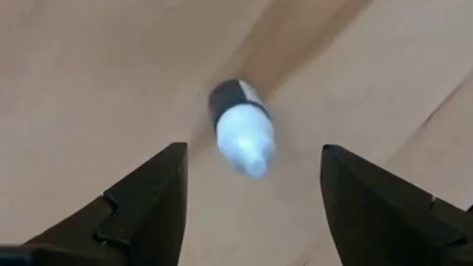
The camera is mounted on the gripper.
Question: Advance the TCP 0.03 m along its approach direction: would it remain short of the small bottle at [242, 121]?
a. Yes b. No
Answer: b

